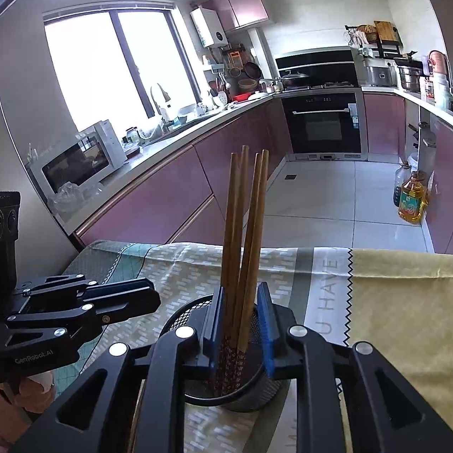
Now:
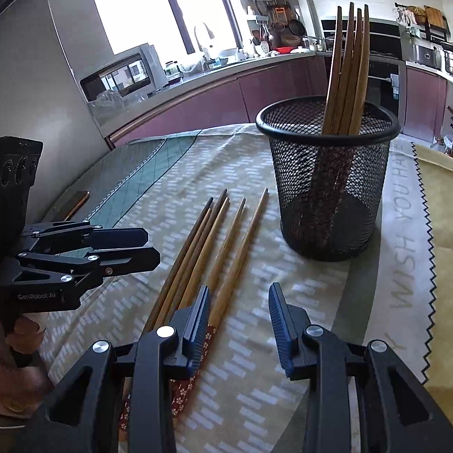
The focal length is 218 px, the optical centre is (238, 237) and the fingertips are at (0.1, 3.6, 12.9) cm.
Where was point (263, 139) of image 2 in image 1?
[199, 269]
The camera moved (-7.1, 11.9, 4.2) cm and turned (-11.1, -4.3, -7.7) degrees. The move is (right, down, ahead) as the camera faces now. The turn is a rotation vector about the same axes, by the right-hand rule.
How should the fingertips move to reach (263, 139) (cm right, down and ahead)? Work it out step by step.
Match in image 1: (199, 269)
Lens distortion: too large to triangulate
Estimated depth ≈ 28.8 cm
Right of the camera ≈ 3.6 cm
Down from the camera ≈ -14.0 cm
From the fingertips = (right, down, depth) - fingertips = (3.6, -14.0, 28.8) - (0.1, 3.6, 12.9) = (3.5, -17.6, 15.9) cm
Between the fingers? no
